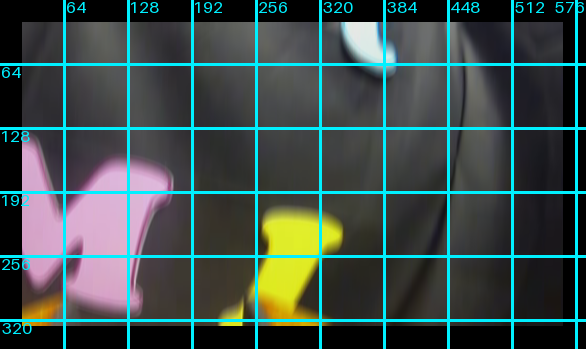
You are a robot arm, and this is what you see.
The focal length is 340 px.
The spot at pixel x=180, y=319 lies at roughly 52 centimeters from the camera.
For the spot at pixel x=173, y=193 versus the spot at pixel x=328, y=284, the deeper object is the spot at pixel x=328, y=284.
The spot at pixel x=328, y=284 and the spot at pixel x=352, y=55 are 49 centimeters apart.
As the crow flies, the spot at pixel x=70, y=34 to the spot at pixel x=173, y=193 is 36 centimeters.
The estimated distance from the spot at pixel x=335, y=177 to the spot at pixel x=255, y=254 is 20 centimeters.
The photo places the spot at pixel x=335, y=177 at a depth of 59 centimeters.
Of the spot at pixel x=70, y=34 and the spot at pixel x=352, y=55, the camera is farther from the spot at pixel x=352, y=55.
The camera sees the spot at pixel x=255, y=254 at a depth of 55 centimeters.
